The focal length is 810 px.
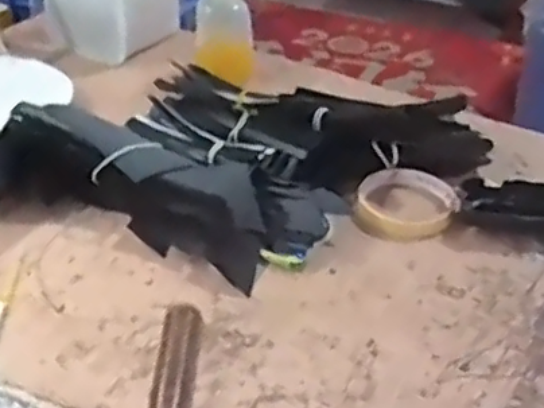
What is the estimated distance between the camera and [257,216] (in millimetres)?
649

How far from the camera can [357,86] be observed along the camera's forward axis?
91.8 cm

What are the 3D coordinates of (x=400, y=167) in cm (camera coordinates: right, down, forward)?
(11.6, -3.3, 73.2)

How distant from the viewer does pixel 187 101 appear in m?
0.805

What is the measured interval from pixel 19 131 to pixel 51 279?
13.5cm

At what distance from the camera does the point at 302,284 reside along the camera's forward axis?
630 millimetres

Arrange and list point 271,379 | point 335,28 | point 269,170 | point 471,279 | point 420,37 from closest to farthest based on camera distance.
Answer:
point 271,379, point 471,279, point 269,170, point 420,37, point 335,28

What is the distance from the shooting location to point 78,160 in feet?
2.276

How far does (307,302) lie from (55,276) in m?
0.197

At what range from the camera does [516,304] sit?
61.6 centimetres

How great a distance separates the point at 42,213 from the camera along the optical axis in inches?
27.92

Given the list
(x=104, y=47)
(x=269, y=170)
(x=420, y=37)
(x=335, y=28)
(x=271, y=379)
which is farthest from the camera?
(x=335, y=28)

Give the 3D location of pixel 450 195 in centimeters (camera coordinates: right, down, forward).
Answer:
(15.6, -0.7, 71.0)

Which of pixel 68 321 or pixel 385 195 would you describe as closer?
pixel 68 321

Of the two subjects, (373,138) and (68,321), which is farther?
(373,138)

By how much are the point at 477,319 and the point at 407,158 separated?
184 millimetres

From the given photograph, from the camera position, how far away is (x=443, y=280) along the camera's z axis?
0.631 m

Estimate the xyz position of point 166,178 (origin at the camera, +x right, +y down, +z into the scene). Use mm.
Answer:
(-86, -21, 669)

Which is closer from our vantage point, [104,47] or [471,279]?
[471,279]

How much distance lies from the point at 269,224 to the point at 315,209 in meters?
0.041

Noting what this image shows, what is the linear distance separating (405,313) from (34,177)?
1.102 ft

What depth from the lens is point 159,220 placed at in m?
0.656

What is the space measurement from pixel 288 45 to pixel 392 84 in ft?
1.190
